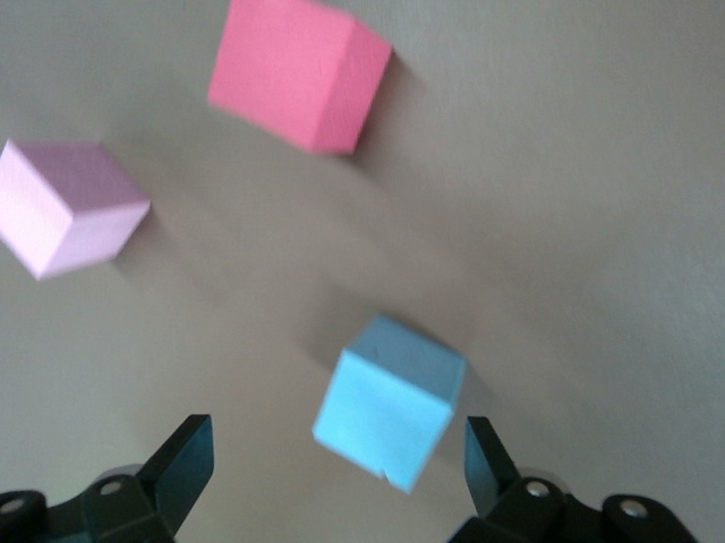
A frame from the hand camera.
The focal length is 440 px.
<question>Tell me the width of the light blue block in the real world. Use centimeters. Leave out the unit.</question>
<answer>6</answer>
